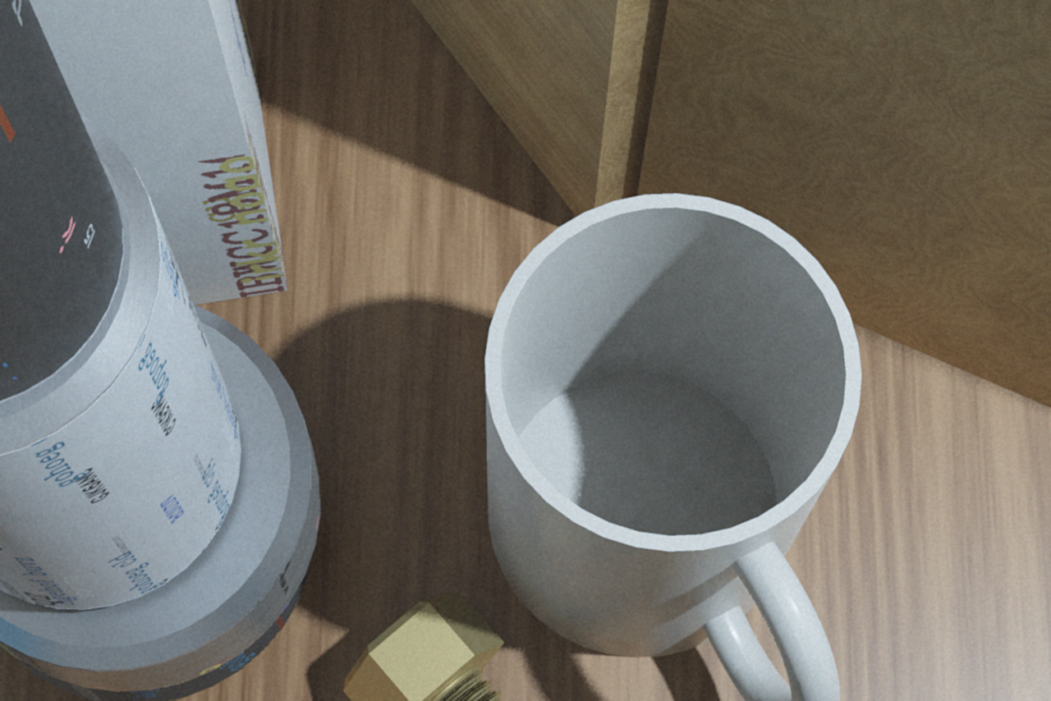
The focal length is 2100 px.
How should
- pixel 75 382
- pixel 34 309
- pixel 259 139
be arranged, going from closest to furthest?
pixel 34 309, pixel 75 382, pixel 259 139

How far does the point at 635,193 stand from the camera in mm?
536

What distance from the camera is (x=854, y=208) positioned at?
480mm

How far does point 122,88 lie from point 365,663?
0.146m

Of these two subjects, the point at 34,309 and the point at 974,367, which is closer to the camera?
the point at 34,309

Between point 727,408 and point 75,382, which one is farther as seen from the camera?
point 727,408

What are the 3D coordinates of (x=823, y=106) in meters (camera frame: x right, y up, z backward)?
(0.063, 0.051, -0.442)

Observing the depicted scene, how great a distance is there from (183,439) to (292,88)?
192 mm

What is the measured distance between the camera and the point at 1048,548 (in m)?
0.522

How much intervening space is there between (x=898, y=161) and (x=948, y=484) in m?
0.110

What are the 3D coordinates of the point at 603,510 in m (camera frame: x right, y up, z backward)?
(0.019, -0.040, -0.519)

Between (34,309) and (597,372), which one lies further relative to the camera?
(597,372)

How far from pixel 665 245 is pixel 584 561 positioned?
7.0cm

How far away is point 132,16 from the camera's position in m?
0.393

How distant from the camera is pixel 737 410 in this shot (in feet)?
1.722

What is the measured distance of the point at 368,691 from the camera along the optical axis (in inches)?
19.12

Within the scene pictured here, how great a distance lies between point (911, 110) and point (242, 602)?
17.4 centimetres

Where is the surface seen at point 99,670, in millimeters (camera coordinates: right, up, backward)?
(-90, -68, -443)

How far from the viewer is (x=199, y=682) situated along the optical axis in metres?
0.493

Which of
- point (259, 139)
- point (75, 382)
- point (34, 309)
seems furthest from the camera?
point (259, 139)

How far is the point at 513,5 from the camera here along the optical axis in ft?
1.596

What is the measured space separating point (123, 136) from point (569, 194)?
0.138 metres

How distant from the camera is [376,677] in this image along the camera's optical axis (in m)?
0.481
